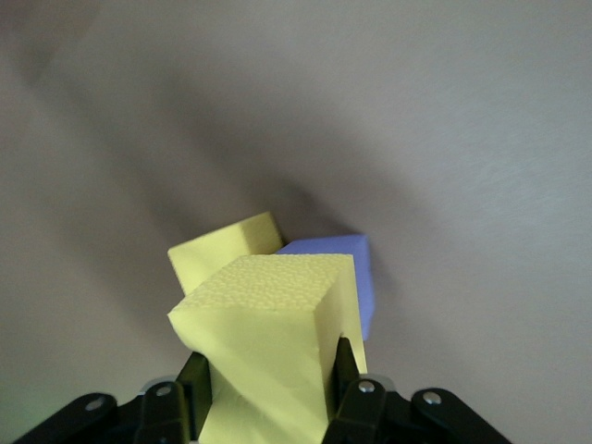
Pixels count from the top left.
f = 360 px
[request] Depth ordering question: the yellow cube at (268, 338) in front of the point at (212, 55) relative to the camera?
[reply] yes
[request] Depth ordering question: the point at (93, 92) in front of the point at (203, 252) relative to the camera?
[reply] no
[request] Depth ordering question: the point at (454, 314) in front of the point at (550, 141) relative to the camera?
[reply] no
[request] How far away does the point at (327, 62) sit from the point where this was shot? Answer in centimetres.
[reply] about 26.0cm
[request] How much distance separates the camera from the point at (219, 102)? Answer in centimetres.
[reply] about 28.9cm
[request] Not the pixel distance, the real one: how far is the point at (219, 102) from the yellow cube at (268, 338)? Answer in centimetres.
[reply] about 22.5cm
